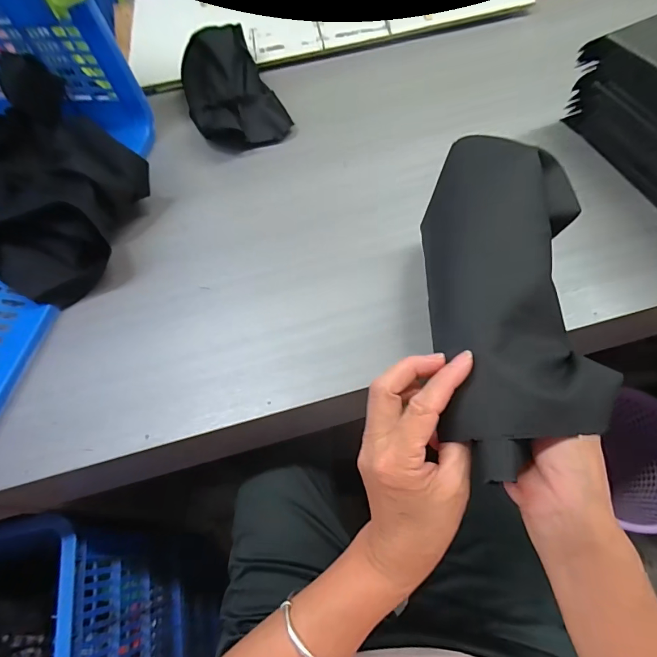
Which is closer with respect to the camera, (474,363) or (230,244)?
(474,363)

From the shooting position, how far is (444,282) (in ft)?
1.114

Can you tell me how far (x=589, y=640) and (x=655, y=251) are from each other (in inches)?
15.38

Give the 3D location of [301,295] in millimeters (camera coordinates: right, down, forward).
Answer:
(-32, -39, 475)

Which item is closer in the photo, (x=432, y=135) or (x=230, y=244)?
(x=230, y=244)

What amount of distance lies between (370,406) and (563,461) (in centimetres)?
12.6

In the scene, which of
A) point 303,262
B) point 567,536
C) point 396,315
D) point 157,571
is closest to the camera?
point 567,536

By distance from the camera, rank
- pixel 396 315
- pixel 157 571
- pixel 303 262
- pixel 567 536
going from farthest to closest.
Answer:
pixel 157 571
pixel 303 262
pixel 396 315
pixel 567 536

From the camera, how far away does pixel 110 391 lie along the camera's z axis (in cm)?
43.8

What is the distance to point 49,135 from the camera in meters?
0.507

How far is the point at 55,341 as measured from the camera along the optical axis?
46.7cm

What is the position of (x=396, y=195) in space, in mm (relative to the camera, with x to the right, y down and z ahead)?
(90, -176, 530)

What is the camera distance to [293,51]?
66.3 cm

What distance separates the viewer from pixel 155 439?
16.42 inches

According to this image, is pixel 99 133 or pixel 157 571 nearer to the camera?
pixel 99 133

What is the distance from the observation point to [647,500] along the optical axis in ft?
2.577

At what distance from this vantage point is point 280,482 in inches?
18.65

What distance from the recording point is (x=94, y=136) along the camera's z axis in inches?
19.72

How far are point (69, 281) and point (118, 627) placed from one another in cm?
48.0

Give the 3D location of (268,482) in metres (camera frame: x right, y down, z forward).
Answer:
(-0.072, 0.183, 0.473)

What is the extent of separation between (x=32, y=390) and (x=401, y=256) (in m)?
0.450

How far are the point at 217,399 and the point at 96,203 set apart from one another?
28.0 cm

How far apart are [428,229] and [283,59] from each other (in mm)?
455
